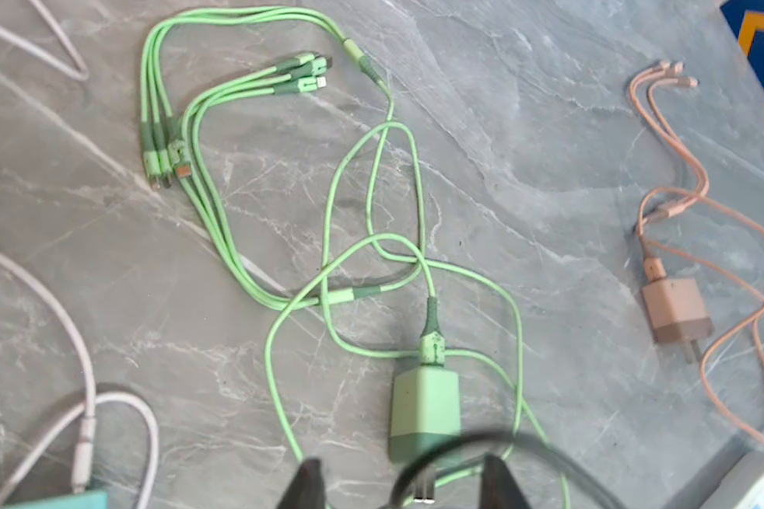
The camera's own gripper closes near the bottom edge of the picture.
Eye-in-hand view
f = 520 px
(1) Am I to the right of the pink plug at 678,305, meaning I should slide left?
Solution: No
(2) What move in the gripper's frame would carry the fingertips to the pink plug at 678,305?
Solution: Right 8.4 inches, then down 6.8 inches, then forward 10.4 inches
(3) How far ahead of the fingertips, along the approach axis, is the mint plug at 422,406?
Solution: About 5.4 inches
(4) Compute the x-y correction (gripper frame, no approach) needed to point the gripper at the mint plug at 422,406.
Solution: Right 0.3 inches, then down 5.2 inches
